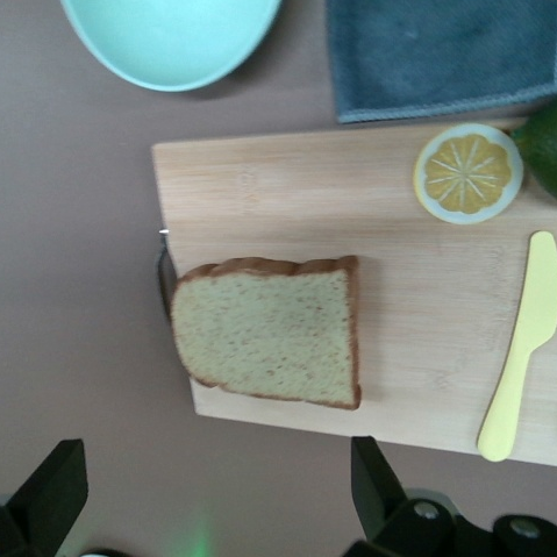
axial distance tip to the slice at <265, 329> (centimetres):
17
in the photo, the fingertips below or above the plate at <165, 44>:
below
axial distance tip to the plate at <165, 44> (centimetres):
14
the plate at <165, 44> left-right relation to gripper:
left
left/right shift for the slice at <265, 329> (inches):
right by 1
